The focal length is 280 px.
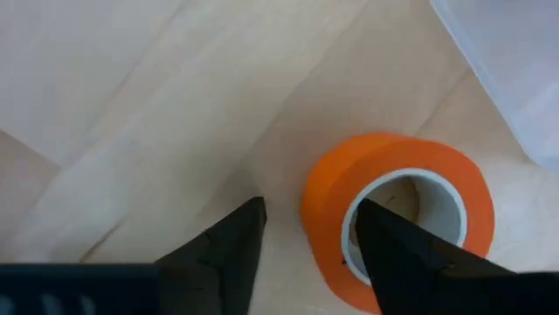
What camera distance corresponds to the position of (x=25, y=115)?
0.091 metres

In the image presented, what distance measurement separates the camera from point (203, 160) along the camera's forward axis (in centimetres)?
10.1

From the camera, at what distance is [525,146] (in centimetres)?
11.7

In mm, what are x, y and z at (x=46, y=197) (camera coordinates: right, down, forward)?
(-82, 13, 97)

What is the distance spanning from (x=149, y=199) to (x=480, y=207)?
0.116 metres

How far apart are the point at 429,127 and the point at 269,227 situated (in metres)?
0.073

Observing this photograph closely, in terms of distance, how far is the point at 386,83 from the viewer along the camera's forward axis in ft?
0.342

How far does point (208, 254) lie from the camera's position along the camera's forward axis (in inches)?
2.47

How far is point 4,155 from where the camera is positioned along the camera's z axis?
9.3 cm

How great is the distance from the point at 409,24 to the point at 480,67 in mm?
34

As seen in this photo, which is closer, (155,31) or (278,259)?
(155,31)

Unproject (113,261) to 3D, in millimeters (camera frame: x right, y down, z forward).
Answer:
(-63, 38, 104)

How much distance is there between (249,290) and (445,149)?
76 millimetres

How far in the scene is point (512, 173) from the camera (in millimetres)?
119

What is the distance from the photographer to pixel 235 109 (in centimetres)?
9.9
